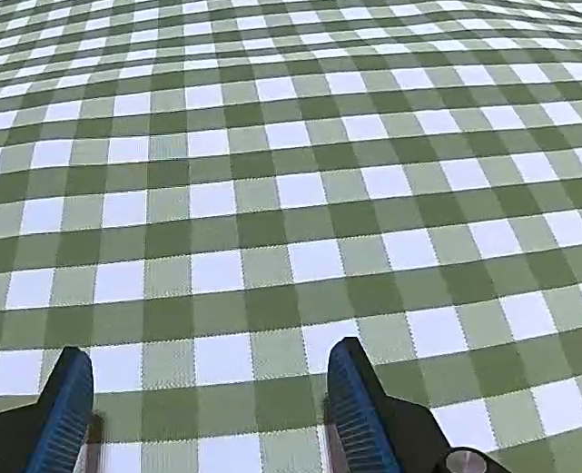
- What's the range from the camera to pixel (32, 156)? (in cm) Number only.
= 18.6
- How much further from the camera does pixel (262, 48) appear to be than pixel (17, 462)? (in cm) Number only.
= 17.9
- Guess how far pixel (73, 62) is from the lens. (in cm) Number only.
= 25.3
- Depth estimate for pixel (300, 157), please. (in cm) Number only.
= 19.0
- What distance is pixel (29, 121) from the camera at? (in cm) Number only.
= 20.2
